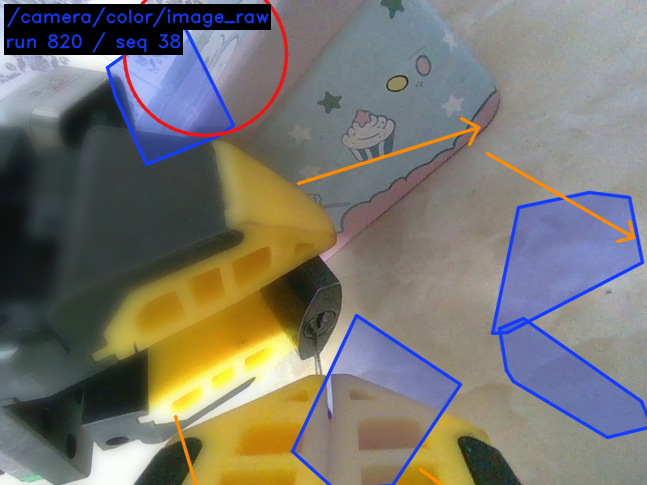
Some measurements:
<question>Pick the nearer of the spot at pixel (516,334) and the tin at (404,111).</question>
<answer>spot at pixel (516,334)</answer>
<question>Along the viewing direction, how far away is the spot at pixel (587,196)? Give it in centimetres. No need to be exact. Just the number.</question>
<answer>10</answer>
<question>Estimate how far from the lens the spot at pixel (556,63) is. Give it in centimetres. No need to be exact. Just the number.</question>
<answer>12</answer>
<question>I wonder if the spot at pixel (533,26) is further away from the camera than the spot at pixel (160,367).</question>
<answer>Yes</answer>
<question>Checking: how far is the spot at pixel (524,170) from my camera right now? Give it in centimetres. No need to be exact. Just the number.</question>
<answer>11</answer>
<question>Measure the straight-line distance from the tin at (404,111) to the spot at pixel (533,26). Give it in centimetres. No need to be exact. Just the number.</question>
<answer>6</answer>
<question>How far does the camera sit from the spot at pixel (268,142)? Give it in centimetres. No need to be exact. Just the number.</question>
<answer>12</answer>
